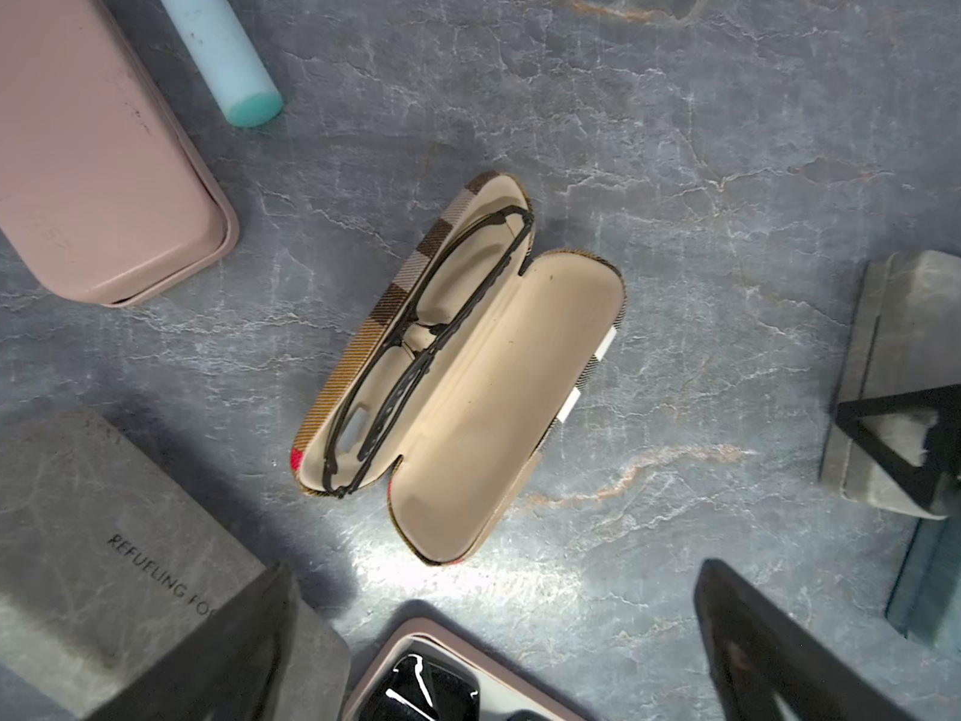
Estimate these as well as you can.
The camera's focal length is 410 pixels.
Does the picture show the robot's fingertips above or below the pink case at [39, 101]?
below
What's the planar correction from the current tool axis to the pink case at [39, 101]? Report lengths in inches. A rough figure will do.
7 left and 4 up
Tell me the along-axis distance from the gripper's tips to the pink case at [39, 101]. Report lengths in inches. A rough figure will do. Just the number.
4
